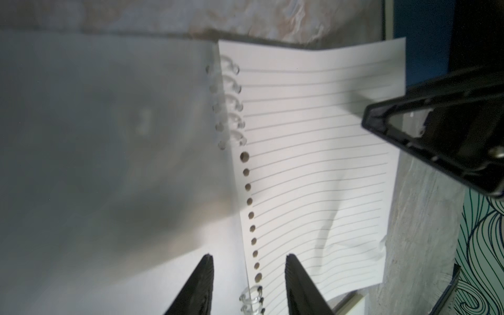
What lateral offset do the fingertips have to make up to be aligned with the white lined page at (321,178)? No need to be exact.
right by 6 centimetres
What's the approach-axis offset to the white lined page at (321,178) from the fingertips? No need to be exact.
approx. 7 centimetres
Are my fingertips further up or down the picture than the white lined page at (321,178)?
down
